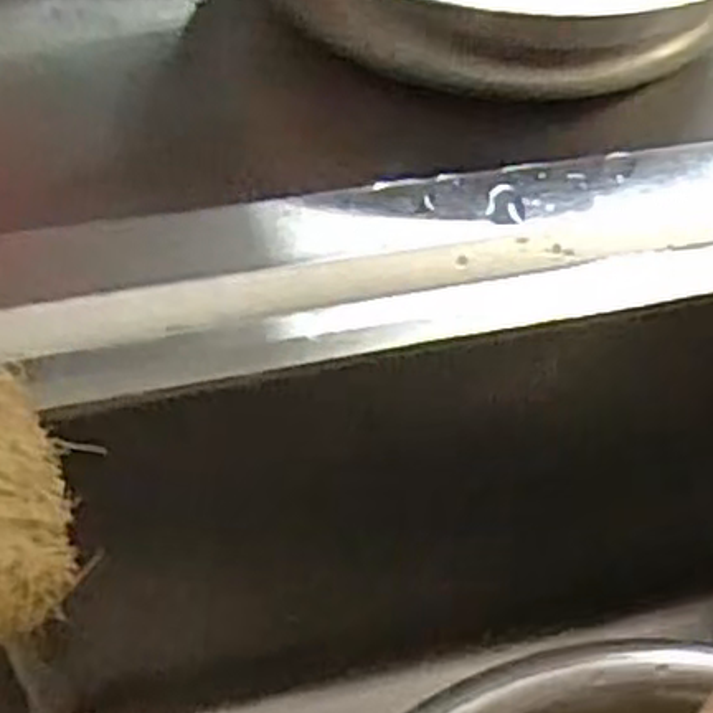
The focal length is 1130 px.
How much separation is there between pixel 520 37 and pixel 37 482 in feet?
0.832

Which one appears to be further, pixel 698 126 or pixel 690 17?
pixel 698 126

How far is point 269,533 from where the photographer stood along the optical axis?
590mm

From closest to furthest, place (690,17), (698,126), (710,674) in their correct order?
(690,17)
(710,674)
(698,126)

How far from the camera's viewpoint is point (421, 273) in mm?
419

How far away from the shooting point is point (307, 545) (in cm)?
60.2

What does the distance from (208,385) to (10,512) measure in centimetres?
7.8

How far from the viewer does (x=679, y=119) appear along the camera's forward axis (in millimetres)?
550

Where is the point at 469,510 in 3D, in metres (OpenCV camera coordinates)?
(0.060, 0.080, 0.599)

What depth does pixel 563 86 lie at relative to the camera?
1.582 ft

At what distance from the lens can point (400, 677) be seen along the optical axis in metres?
0.593

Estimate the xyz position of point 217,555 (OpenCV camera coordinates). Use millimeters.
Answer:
(-70, 99, 594)

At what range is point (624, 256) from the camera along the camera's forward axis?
42.4 centimetres

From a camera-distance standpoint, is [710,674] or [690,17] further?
[710,674]

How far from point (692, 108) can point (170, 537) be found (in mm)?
337

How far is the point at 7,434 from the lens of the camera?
35.6 centimetres

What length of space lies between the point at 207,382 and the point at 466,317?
95 mm

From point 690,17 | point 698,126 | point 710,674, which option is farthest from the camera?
point 698,126

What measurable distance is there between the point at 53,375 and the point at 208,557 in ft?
0.751

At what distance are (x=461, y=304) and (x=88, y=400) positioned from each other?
0.134 metres

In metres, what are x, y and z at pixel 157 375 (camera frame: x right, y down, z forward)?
(-0.067, 0.006, 0.391)

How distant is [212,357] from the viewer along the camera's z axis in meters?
0.395
